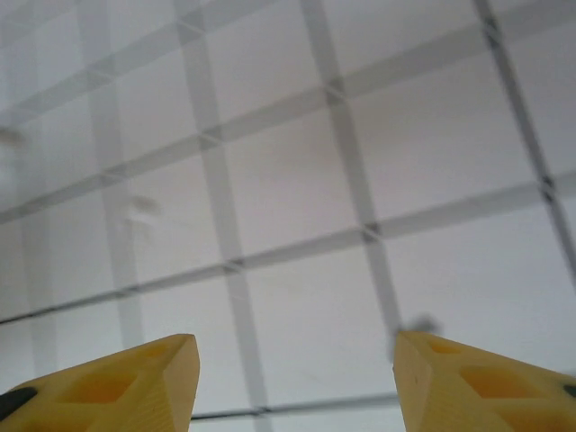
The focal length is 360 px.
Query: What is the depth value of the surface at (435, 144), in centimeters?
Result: Estimated at 21.8 cm.
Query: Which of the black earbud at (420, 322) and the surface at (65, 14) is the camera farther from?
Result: The surface at (65, 14) lies farther out.
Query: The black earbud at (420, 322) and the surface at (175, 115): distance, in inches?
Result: The distance is about 9.3 in.
